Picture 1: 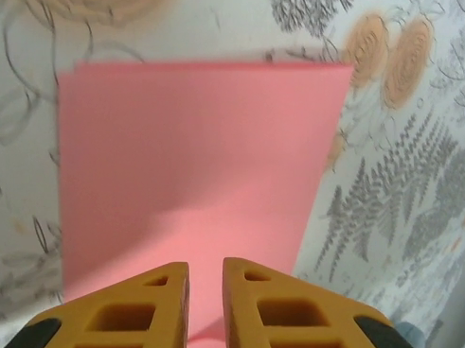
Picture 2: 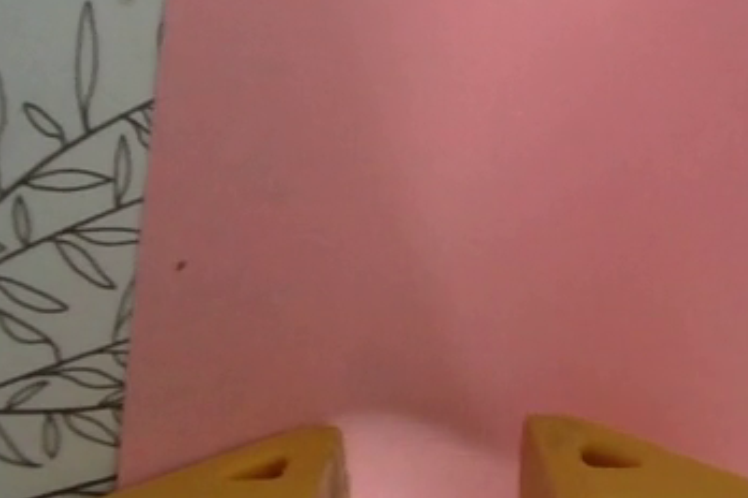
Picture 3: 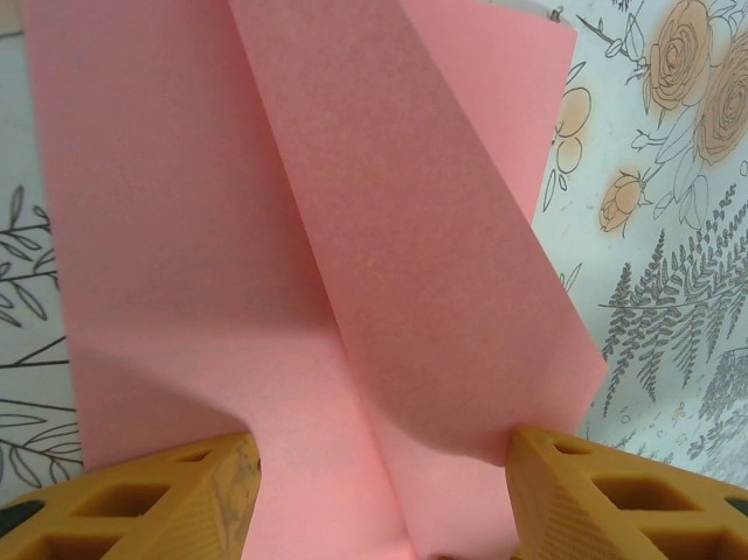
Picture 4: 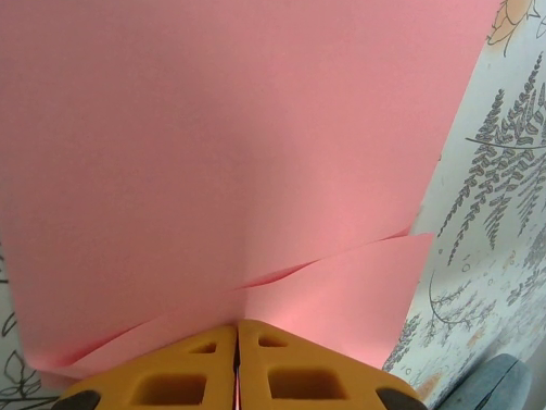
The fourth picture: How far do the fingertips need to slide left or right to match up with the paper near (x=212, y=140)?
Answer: left 0.4 cm
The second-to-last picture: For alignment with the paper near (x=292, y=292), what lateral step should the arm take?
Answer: left 1.6 cm
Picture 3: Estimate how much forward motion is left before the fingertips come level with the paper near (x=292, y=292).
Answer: 0.5 cm
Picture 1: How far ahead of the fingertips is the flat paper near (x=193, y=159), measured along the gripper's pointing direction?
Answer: 2.0 cm
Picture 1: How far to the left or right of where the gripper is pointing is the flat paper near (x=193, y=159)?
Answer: left 0.3 cm
